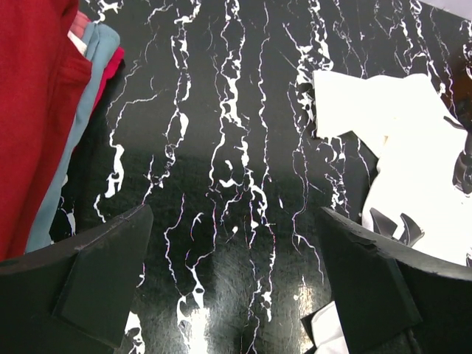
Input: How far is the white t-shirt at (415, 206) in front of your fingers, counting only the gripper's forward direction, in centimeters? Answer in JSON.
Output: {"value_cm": 12.0}
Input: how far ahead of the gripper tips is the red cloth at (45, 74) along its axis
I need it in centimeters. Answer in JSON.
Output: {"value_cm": 8.8}
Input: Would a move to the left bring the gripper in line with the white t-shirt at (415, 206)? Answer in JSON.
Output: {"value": false}
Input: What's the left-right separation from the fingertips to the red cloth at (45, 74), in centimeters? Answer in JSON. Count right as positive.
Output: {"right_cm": -12.2}
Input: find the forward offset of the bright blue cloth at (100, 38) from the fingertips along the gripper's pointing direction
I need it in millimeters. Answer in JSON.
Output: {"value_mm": 181}
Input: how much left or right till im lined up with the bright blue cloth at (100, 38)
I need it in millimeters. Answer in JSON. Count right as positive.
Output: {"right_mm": -123}
